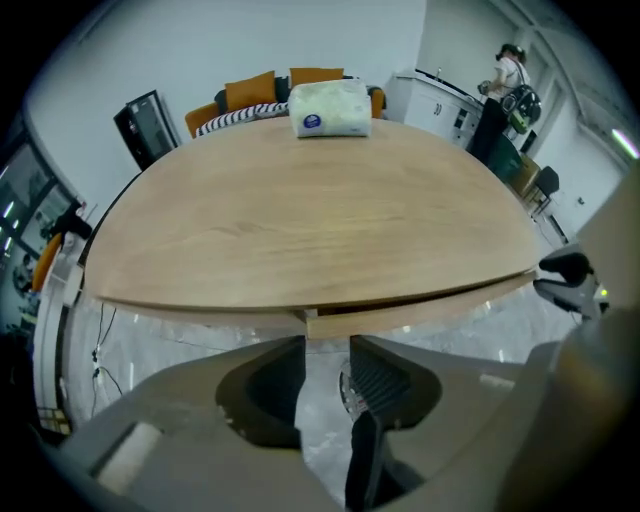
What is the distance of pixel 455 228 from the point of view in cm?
12.2

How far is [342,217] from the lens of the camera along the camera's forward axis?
119 millimetres

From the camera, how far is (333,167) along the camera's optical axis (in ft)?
0.53

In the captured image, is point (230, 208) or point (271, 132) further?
point (271, 132)

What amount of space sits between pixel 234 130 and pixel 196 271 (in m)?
0.39

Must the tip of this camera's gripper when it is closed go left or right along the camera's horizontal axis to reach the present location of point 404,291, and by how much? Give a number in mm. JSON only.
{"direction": "right", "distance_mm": 48}

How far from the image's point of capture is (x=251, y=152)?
0.611 feet

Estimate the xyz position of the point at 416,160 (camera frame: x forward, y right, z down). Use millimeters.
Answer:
(192, 145, -158)

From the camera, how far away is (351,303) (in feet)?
0.33

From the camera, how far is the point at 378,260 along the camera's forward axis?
0.10 meters

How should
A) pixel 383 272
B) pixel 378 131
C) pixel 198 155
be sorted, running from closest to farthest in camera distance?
pixel 383 272 < pixel 198 155 < pixel 378 131

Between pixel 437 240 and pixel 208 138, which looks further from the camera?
pixel 208 138

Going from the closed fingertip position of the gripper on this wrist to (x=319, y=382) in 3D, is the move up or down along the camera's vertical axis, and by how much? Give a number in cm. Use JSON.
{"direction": "down", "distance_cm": 32.9}

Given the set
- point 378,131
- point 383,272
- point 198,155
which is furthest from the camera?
point 378,131

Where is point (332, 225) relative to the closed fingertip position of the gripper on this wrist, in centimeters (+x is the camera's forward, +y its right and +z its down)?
(0.5, -0.2, -8.0)

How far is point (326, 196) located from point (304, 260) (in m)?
0.07

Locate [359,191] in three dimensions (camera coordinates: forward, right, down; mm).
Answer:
(139, 34, -67)

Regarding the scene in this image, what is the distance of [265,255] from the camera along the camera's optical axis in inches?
3.93

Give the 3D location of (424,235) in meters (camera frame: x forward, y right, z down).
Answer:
(0.114, 0.085, -0.021)

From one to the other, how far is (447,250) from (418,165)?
15.8 centimetres

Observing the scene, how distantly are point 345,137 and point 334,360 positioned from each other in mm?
572

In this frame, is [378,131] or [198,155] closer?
[198,155]

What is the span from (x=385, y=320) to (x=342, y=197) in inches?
4.33

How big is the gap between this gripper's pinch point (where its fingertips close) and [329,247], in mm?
62

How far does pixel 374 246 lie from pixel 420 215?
67 millimetres

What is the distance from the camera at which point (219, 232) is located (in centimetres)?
10.9

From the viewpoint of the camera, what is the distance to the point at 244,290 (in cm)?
8.7
